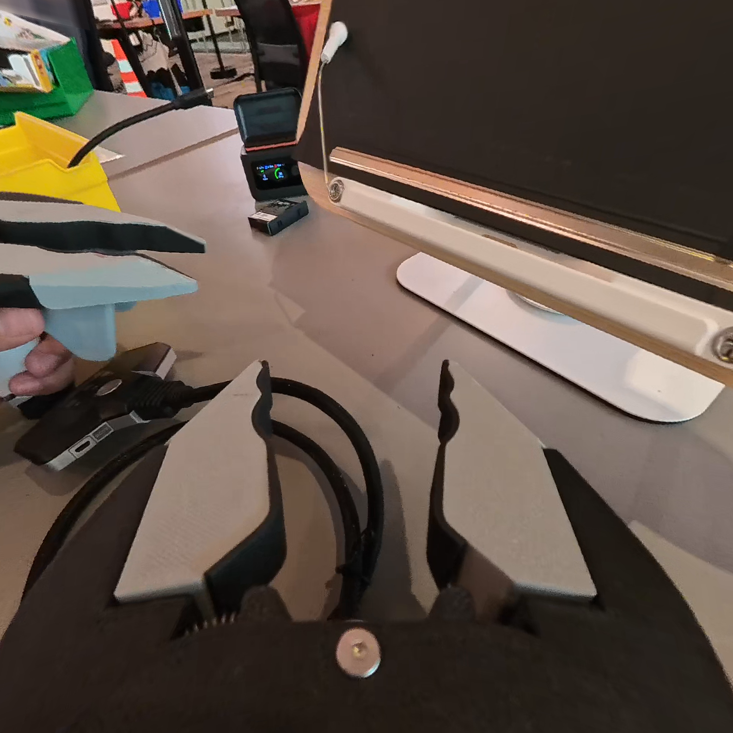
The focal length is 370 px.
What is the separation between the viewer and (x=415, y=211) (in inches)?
7.39

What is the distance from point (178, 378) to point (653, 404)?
0.959ft

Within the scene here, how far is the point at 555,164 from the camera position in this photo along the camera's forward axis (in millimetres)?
162

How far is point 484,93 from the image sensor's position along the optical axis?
0.587 feet

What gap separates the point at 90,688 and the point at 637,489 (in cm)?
21.5

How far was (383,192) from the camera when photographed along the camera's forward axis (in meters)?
0.201

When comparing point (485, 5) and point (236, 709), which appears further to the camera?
point (485, 5)

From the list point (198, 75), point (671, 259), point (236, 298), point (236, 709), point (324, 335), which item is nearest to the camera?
point (236, 709)

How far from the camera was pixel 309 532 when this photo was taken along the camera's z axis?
0.174 meters

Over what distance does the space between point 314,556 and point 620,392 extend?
7.50 inches

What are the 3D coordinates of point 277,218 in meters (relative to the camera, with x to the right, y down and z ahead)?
(-0.092, -0.147, 0.390)

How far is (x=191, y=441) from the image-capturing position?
3.51 inches

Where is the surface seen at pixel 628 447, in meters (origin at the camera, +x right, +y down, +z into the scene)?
(0.136, 0.044, 0.195)

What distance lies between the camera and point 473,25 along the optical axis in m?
0.180

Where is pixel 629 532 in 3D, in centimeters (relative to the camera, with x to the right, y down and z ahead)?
(5.0, 3.2, 7.0)

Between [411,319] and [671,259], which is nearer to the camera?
[671,259]

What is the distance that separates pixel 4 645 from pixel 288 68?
2.785 metres

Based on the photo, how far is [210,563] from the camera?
0.061 metres

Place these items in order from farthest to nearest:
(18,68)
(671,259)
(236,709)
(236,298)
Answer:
(18,68) → (236,298) → (671,259) → (236,709)

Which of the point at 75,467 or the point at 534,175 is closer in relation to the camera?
the point at 534,175

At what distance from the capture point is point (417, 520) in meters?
0.174

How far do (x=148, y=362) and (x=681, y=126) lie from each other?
273 millimetres

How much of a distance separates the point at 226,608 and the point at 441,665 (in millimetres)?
39
